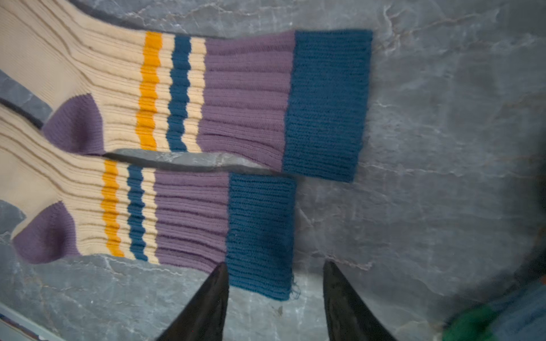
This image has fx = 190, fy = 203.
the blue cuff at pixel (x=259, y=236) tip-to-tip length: 70mm
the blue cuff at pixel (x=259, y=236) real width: 43mm
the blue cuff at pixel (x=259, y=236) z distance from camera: 120mm
